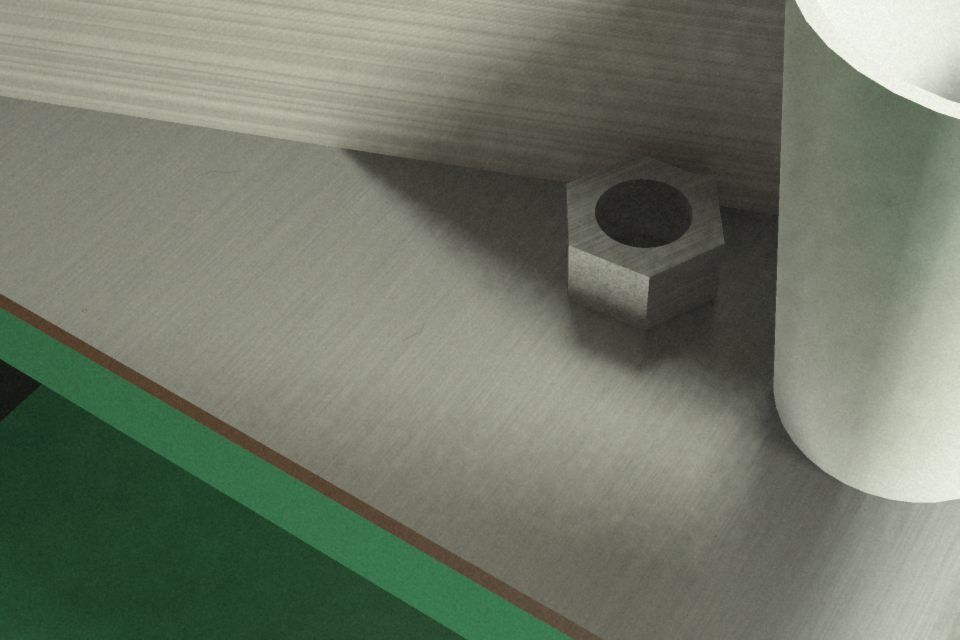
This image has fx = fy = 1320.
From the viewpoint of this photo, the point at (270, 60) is 31cm away.
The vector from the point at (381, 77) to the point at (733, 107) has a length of 8cm.
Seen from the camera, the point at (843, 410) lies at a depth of 24cm.
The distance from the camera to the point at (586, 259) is 27cm.
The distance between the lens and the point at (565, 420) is 27cm.
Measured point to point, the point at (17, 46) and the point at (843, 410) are 22cm apart.
